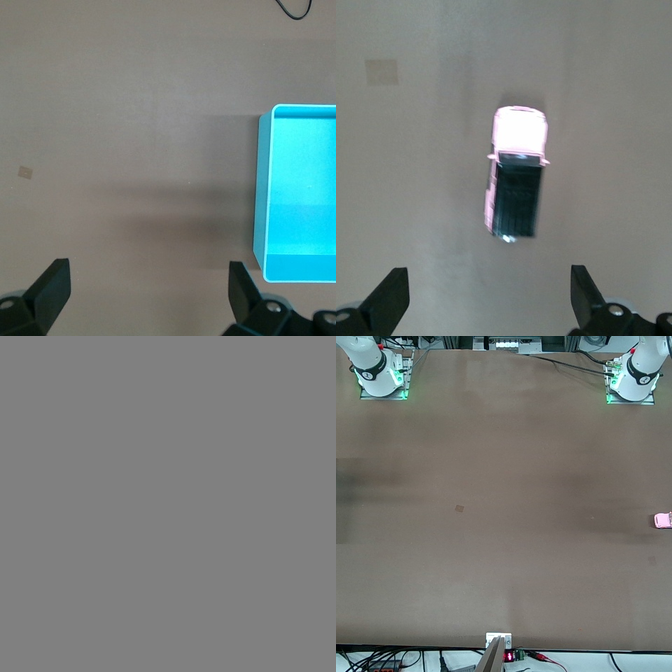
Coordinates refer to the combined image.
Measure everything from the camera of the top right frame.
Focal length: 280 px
To get the pink jeep toy near (x=517, y=173) straight ahead of the gripper, up or down in its camera view? Reply in plain English.
Answer: In image space, the end effector points at the pink jeep toy near (x=517, y=173) after moving up.
Would a 5 cm advance of the TCP along its approach vector fall short of the pink jeep toy near (x=517, y=173)? (yes/no)
Answer: yes
I need to center on the pink jeep toy near (x=517, y=173). Shift left or right? Reply in plain English.
Answer: Relative to the end effector, the pink jeep toy near (x=517, y=173) falls on the right.
